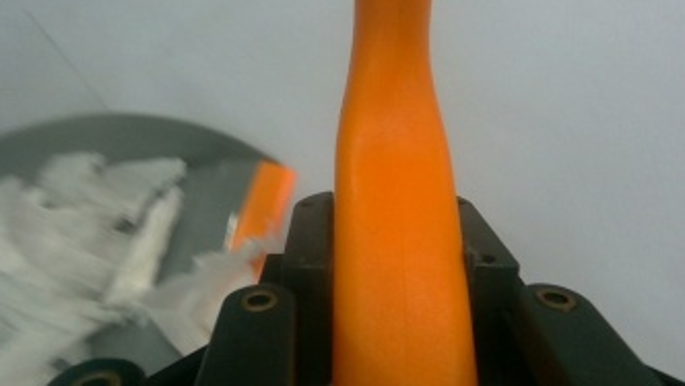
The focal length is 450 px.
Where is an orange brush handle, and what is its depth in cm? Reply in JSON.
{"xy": [405, 374], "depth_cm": 6.9}
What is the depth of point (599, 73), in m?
0.226
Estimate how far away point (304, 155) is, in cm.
21.7
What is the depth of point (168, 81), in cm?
25.4
